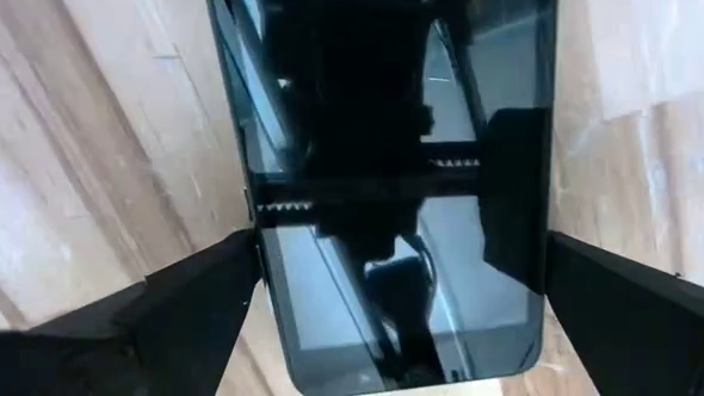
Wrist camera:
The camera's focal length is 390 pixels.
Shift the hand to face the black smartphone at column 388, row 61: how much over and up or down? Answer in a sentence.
Move 0.5 centimetres to the left and 5.2 centimetres up.
